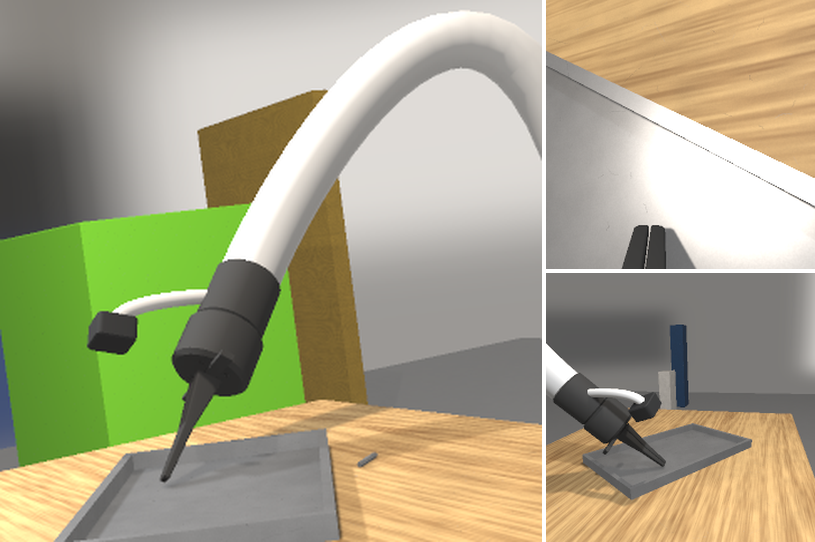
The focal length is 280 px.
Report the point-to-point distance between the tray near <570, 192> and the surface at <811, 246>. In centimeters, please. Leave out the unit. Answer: 11.7
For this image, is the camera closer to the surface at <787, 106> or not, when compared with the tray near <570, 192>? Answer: Yes
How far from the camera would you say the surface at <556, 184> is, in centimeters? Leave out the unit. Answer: 15.9
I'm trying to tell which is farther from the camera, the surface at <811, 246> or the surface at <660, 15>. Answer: surface at <660, 15>
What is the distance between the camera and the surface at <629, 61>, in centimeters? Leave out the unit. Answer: 16.3
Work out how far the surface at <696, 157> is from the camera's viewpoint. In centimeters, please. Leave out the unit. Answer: 12.9
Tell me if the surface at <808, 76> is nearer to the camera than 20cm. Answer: Yes
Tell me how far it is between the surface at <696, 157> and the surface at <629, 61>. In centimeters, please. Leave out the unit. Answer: 7.4
